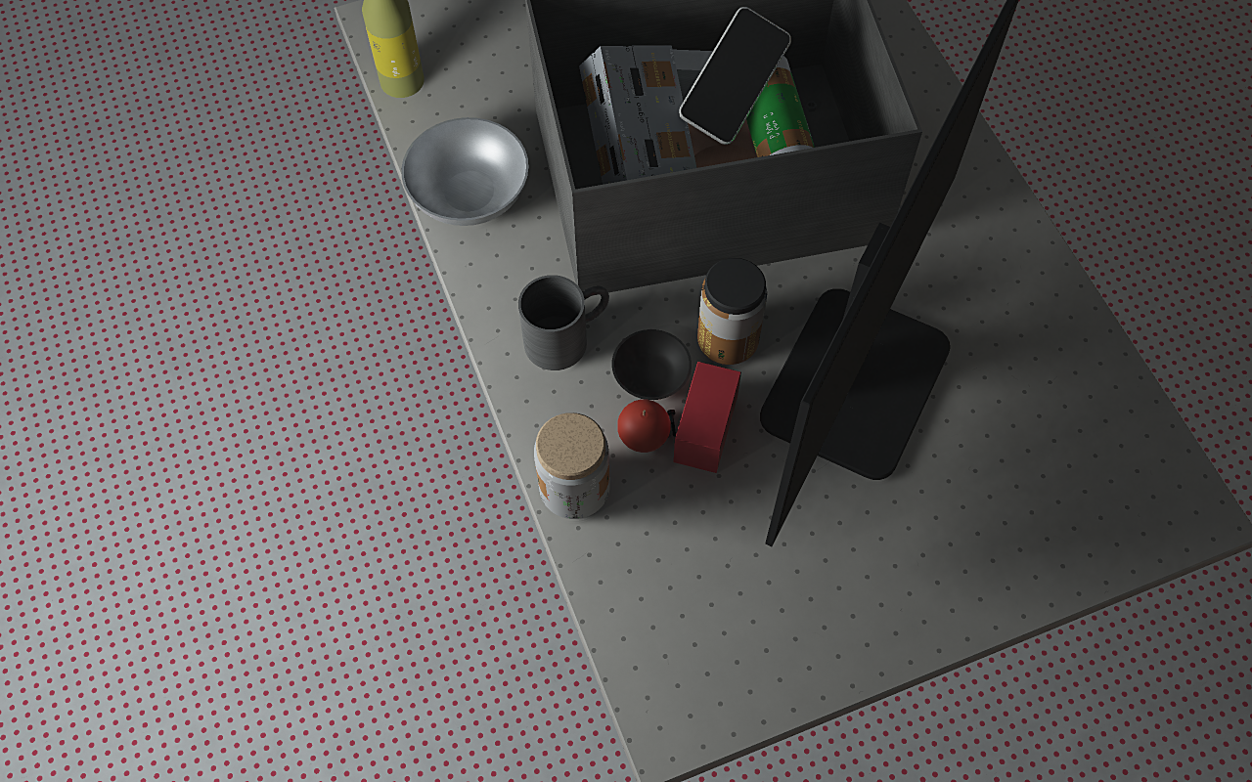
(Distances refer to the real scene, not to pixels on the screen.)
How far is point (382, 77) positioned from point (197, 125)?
43.36 inches

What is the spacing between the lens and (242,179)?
2.648m

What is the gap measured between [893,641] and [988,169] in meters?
0.659

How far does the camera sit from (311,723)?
2148 millimetres

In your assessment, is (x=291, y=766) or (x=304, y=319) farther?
(x=304, y=319)

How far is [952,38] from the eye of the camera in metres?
2.811

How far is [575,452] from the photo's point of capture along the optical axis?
1.414m

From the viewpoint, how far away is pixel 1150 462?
1540mm

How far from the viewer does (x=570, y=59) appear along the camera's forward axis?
1.699m

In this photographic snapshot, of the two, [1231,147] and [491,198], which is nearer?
[491,198]

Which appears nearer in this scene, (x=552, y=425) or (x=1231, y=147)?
(x=552, y=425)

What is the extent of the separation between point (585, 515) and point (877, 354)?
0.407m

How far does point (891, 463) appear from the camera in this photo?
1.530 metres

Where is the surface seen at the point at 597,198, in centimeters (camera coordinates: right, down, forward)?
(-3.2, -21.3, 146.9)

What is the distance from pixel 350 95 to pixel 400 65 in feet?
3.482

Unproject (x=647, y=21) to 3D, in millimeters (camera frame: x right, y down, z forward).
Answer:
(26, -465, 1667)

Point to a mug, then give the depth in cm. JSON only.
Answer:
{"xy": [556, 312], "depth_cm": 162.1}

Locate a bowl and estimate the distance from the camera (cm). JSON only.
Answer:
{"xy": [465, 171], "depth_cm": 173.0}

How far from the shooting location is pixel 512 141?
1703 mm
